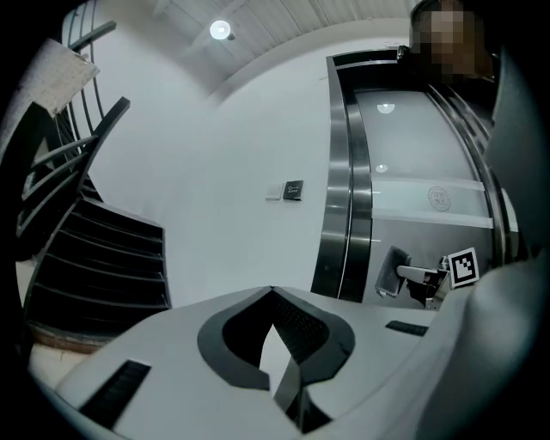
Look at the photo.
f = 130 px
How much depth separates the spot at x=339, y=226 from the spot at x=264, y=108? Round it.
My estimate is 71 centimetres.

Which one is more distant from the lens: the spot at x=315, y=139 or the spot at x=238, y=129?
The spot at x=238, y=129 sits farther back.

Distance of the spot at x=231, y=245 from camera < 30 centimetres?
Nope

what's the gap in depth from the spot at x=390, y=211 to the spot at x=350, y=116
Round it.
27 centimetres.

